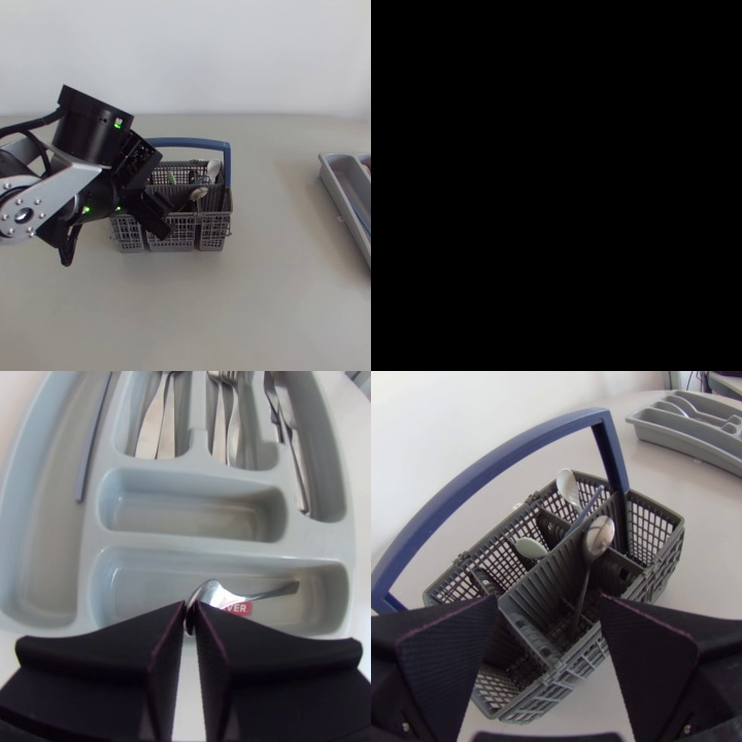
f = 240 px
| nearest to cam (the point at <271, 486>|the point at <176, 394>) | the point at <271, 486> |
| the organizer at <18, 567> z-depth | 6in |
| the point at <102, 520> distance from viewpoint | 6in |
| the point at <33, 457> camera range | 6in |
